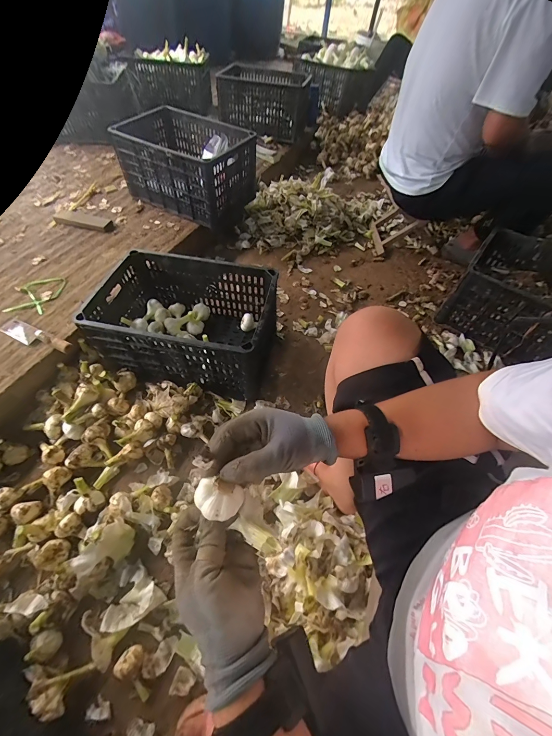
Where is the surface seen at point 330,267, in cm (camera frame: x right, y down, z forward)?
(22.5, -41.6, 121.7)

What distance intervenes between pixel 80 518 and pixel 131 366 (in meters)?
0.376

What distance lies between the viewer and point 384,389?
0.404 meters

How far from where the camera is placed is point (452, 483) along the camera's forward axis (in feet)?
1.178

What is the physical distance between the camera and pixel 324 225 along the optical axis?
1.295 metres

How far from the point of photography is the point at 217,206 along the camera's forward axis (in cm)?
111.2

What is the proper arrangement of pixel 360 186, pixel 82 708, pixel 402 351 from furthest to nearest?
1. pixel 360 186
2. pixel 82 708
3. pixel 402 351

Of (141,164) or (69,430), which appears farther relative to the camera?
(141,164)

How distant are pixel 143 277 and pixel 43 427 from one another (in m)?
0.500

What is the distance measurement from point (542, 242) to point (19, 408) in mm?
1592

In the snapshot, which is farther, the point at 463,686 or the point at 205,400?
the point at 205,400

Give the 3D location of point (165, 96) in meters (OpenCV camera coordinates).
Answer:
(-0.647, -1.598, 1.732)

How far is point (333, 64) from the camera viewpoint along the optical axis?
1806mm

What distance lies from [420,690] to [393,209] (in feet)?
4.932

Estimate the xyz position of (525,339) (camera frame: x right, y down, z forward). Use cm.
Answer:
(75.8, -8.6, 89.7)

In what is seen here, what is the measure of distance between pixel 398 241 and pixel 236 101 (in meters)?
1.184

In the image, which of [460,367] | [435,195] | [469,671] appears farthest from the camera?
[435,195]

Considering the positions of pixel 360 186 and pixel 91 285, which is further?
pixel 360 186

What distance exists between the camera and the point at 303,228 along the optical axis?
1.279 meters

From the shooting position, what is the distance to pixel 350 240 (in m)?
1.325

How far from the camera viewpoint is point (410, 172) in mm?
1005

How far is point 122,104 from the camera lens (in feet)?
5.045

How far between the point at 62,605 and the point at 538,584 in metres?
0.745
